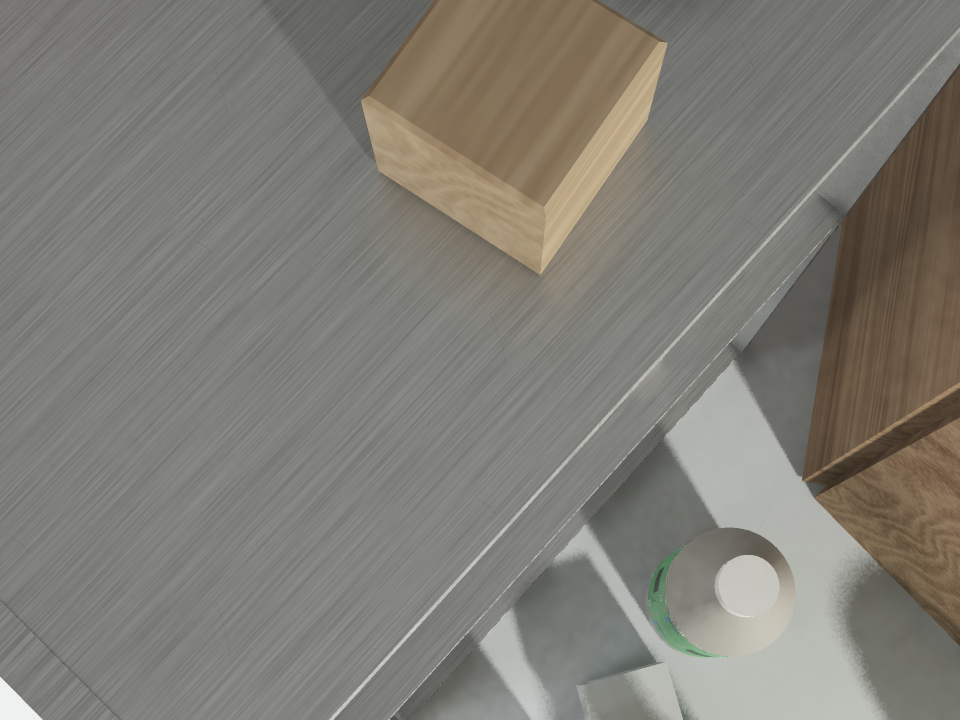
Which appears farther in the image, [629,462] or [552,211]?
[629,462]

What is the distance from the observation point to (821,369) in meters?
0.901

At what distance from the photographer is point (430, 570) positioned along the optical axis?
0.324 meters

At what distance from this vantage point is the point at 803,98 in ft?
1.136

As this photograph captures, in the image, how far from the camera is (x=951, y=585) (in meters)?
0.796

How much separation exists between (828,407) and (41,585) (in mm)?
611

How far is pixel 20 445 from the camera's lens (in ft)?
1.088

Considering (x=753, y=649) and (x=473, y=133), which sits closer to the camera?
(x=473, y=133)

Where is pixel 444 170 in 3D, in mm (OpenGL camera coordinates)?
(-8, 41, -308)

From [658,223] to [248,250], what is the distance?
9.7cm

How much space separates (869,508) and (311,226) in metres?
0.552

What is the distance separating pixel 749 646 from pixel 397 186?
47.5cm

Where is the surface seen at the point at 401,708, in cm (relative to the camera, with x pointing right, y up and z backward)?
(-4.7, -20.9, -86.1)

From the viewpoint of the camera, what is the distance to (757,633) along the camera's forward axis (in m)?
0.741

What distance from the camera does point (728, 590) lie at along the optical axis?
0.708m

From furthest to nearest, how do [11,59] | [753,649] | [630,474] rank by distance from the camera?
[630,474] → [753,649] → [11,59]

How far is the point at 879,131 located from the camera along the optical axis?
1.797ft
